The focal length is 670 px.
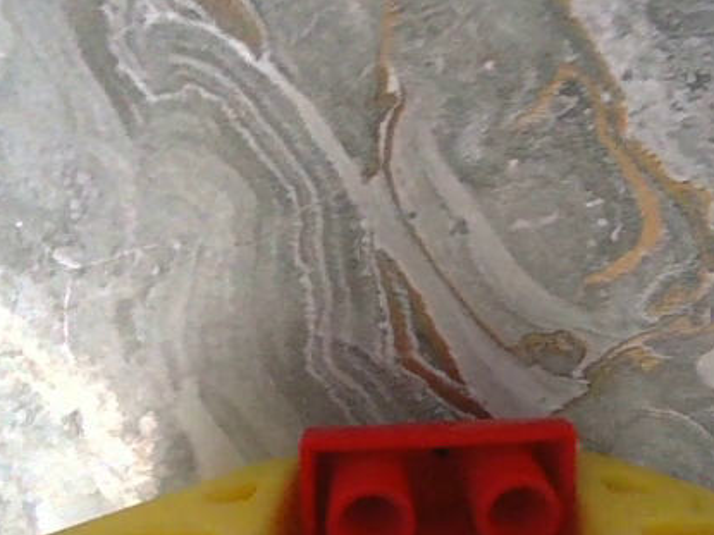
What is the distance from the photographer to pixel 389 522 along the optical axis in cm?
7.9

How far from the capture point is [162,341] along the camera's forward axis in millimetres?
94

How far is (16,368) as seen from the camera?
0.094 meters

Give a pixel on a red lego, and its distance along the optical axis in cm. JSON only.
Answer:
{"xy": [437, 516], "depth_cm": 8.4}

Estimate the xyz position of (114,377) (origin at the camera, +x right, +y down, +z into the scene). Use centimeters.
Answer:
(-3.2, 1.5, 9.4)

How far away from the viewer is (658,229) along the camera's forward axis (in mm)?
91

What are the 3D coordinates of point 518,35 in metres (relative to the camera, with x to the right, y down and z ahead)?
(0.022, -0.031, 0.086)

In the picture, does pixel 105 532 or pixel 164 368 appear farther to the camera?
pixel 164 368

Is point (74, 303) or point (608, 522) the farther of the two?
point (74, 303)

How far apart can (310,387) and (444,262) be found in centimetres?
2.5

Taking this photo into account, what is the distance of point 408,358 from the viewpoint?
0.094 metres

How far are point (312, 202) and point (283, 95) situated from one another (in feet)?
0.047

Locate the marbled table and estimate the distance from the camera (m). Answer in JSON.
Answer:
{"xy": [387, 78], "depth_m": 0.088}

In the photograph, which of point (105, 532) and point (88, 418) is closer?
point (105, 532)

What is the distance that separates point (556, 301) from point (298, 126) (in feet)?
0.141

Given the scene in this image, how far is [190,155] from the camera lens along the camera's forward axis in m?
0.089

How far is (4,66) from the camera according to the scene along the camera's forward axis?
0.088 m

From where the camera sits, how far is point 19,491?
3.83 inches

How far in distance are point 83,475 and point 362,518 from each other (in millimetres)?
41
